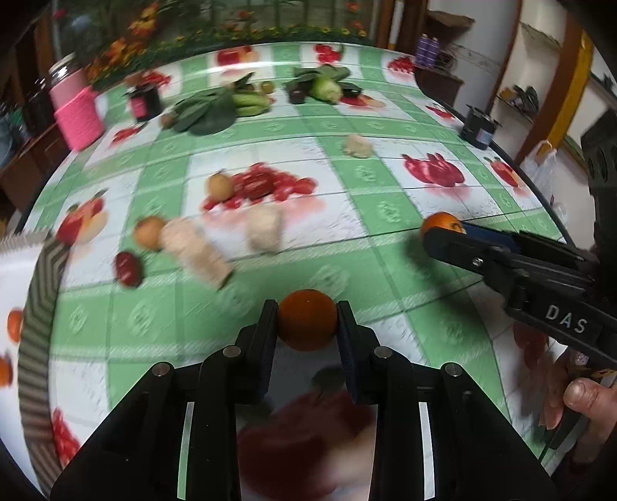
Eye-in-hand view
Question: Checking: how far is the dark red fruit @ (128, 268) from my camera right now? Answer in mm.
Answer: Roughly 127 mm.

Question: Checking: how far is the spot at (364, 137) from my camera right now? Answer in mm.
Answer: Roughly 256 mm.

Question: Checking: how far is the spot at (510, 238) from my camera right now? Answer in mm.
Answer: Roughly 113 mm.

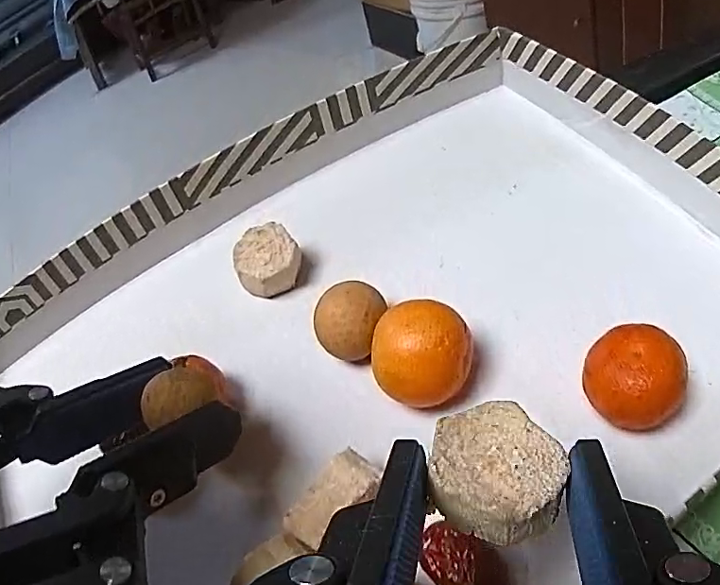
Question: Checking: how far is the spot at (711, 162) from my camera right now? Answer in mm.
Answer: Roughly 192 mm.

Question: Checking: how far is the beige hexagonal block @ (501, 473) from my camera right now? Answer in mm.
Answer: Roughly 109 mm.

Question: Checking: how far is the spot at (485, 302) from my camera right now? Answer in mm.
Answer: Roughly 213 mm.

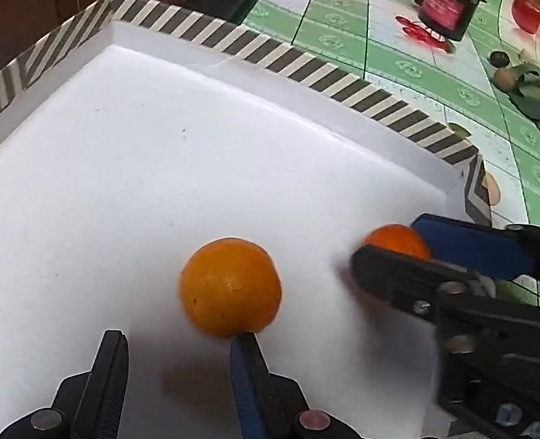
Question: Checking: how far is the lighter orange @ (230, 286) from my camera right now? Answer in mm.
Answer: Roughly 123 mm.

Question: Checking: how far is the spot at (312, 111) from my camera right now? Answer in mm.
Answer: Roughly 217 mm.

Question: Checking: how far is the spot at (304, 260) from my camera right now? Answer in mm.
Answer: Roughly 171 mm.

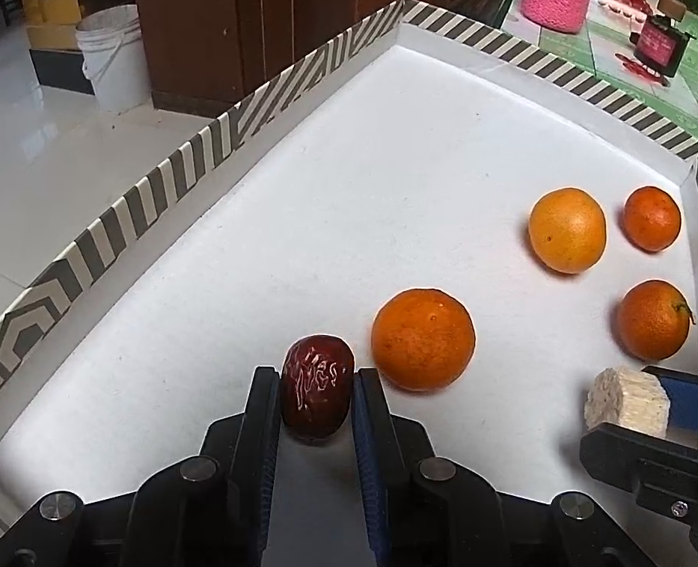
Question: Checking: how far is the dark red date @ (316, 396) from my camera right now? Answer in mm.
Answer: Roughly 115 mm.

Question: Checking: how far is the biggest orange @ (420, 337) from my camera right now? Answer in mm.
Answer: Roughly 125 mm.

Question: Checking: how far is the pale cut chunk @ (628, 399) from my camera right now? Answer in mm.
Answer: Roughly 114 mm.

